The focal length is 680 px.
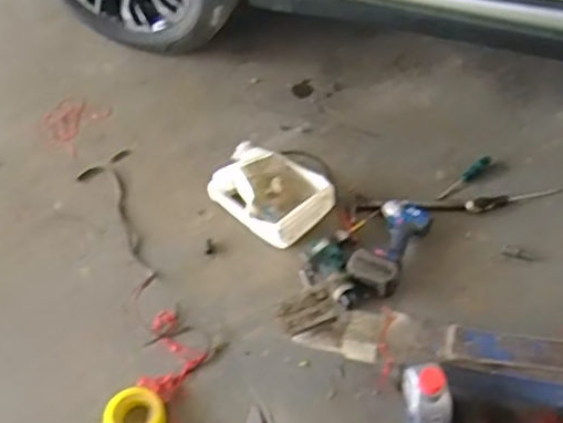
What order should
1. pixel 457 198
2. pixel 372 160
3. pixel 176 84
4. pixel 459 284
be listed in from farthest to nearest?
pixel 176 84
pixel 372 160
pixel 457 198
pixel 459 284

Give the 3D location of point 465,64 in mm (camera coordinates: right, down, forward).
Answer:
(579, -460, 2146)

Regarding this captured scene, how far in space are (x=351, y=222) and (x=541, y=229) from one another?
470 mm

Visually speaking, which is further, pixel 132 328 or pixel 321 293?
pixel 132 328

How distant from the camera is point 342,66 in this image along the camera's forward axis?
6.919ft

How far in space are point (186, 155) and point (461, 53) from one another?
0.937 metres

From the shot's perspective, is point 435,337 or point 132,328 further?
point 132,328

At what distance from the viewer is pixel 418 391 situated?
4.164 ft

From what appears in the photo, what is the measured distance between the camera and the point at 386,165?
1924 millimetres

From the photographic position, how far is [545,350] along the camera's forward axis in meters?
1.266

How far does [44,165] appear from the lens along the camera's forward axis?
1963 millimetres

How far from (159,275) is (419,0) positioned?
911mm

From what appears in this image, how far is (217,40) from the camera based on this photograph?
2190 millimetres

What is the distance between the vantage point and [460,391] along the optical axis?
4.523ft

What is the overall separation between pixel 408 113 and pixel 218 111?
1.864 ft

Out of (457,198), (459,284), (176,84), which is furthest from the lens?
(176,84)

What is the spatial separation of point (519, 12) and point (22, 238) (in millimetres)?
1348

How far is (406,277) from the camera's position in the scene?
5.130 ft

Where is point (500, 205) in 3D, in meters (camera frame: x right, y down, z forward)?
(0.555, -0.015, 1.703)

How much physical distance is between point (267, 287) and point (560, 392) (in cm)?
69.5

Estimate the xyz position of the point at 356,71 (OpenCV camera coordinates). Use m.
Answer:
(0.230, -0.423, 2.086)

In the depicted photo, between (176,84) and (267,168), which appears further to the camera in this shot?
(176,84)

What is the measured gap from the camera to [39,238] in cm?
179.7
